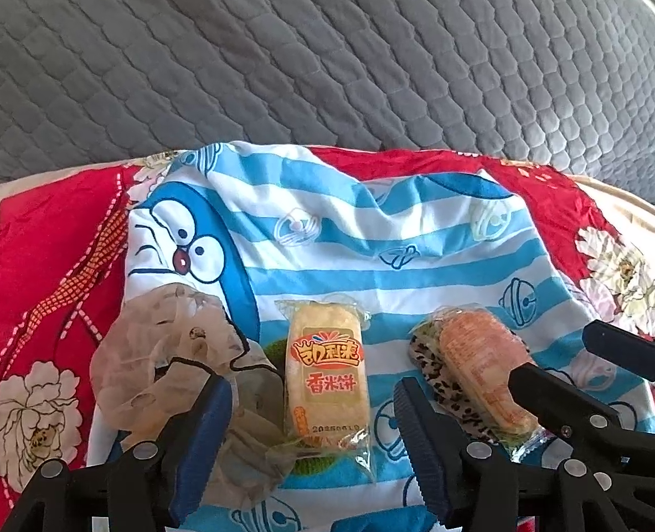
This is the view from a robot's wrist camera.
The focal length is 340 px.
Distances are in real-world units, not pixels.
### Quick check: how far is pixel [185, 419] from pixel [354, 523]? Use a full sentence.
Taking depth into account, pixel [185, 419] and pixel [354, 523] are 8.8 cm apart.

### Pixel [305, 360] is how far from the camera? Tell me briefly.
Measured from the camera, pixel [305, 360] is 15.8 cm away.

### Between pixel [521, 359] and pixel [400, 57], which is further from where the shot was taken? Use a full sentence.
From the camera's viewpoint, the farther of pixel [400, 57] and pixel [521, 359] is pixel [400, 57].

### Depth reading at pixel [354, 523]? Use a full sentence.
In this image, the depth of pixel [354, 523] is roughly 11.3 cm.

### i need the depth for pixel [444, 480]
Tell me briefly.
The z-distance from the camera to pixel [444, 480] is 6.6 cm.

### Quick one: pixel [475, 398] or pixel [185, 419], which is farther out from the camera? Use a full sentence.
Out of pixel [185, 419] and pixel [475, 398], the one further from the camera is pixel [475, 398].

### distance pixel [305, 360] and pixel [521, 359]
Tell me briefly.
Pixel [305, 360] and pixel [521, 359] are 11.5 cm apart.

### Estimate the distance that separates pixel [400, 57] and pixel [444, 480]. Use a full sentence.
A string stretched from pixel [400, 57] to pixel [444, 480] would measure 49.3 cm.

